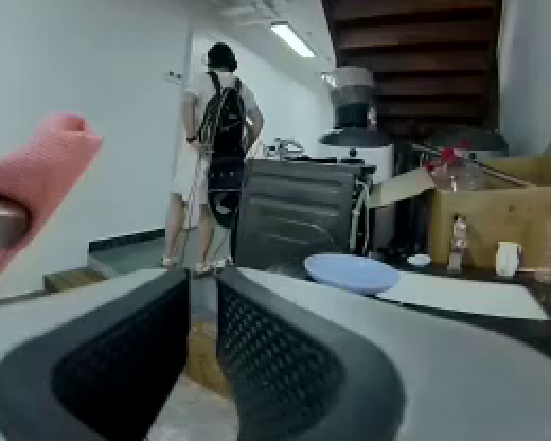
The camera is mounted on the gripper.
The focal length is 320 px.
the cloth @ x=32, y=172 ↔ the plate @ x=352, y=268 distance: 0.93 m
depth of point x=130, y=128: 2.23 m
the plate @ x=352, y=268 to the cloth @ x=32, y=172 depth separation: 0.85 m
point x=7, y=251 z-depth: 0.14 m
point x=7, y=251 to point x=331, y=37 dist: 2.64 m
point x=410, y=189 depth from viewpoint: 1.19 m
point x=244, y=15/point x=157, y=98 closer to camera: point x=157, y=98
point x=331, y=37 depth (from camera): 2.28 m
